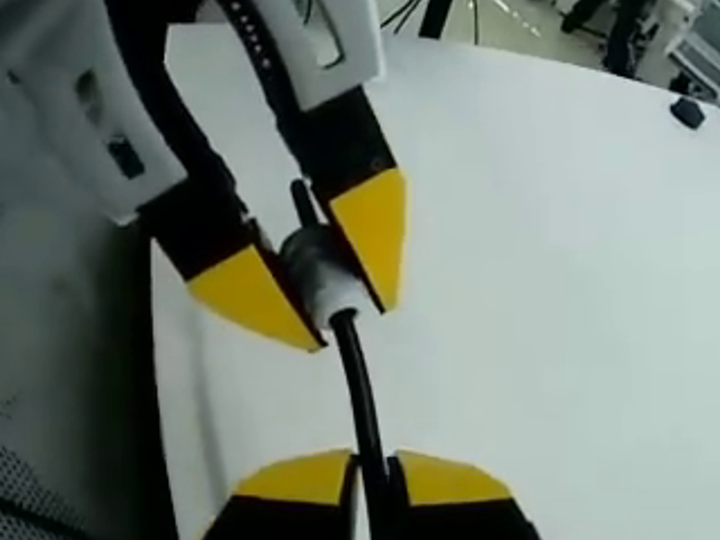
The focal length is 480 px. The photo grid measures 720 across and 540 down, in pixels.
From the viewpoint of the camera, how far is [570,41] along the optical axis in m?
3.319

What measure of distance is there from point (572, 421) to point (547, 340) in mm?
57

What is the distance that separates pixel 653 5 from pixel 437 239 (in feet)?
12.911

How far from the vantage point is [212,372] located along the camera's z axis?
0.224m

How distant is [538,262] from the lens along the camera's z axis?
1.081ft

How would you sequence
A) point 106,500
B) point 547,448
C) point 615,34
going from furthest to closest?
point 615,34 → point 547,448 → point 106,500

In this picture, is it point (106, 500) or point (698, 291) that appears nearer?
point (106, 500)

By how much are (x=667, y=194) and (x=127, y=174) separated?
0.543 m

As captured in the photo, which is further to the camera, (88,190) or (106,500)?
(106,500)

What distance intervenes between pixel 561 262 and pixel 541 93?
0.951ft

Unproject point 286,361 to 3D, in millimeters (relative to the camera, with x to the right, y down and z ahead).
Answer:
(-38, 47, 239)

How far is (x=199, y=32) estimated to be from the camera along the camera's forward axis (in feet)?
1.414

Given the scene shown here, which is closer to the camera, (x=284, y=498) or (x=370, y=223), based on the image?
(x=284, y=498)

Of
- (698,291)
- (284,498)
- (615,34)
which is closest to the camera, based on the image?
(284,498)

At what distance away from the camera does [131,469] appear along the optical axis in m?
0.188

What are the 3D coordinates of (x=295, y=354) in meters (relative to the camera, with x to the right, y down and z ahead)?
(-0.033, 0.044, 0.242)

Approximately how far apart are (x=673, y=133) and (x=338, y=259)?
693 millimetres

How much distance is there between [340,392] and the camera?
235mm

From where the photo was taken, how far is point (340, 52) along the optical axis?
0.100m

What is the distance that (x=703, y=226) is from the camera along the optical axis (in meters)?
0.437

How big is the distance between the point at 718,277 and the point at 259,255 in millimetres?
472

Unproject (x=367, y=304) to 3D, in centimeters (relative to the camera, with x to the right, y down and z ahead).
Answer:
(0.2, 1.0, 13.4)

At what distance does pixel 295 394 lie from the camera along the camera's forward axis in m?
0.228
